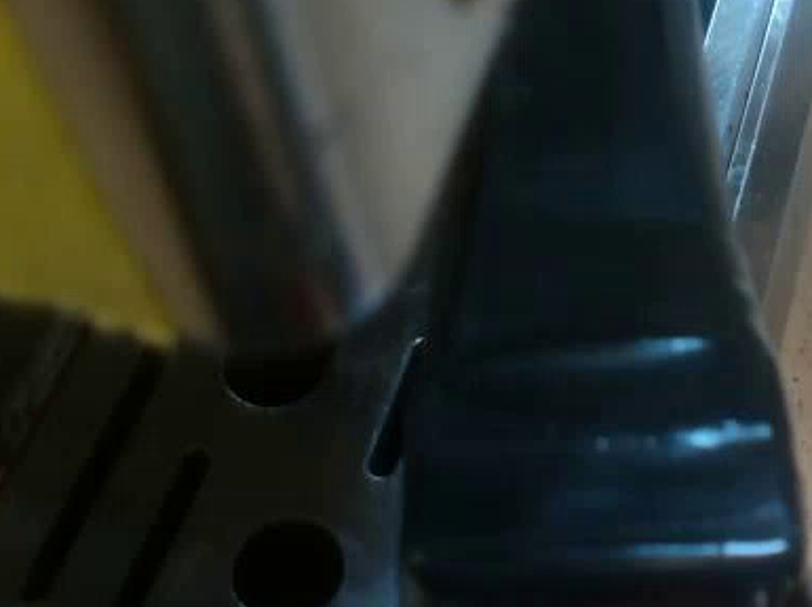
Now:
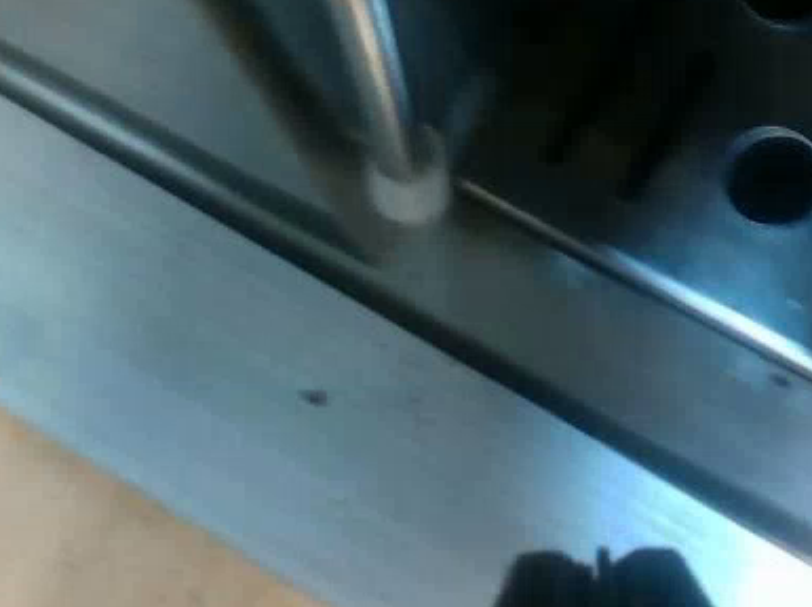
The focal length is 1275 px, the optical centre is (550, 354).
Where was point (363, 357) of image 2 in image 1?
out of view
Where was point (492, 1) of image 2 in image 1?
out of view
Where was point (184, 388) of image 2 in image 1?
out of view
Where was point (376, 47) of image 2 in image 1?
out of view
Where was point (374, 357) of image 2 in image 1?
out of view
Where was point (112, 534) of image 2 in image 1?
out of view
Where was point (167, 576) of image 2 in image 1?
out of view
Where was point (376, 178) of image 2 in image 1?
out of view
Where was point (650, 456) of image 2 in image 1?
out of view
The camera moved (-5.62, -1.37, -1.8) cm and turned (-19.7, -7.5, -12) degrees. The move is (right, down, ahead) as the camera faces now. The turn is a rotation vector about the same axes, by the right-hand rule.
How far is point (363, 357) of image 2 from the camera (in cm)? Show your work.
Same point in image 1: out of view, so can't triangulate
Estimated depth ≈ 23.9 cm
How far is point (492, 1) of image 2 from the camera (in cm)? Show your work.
Same point in image 1: out of view, so can't triangulate
Estimated depth ≈ 22.8 cm
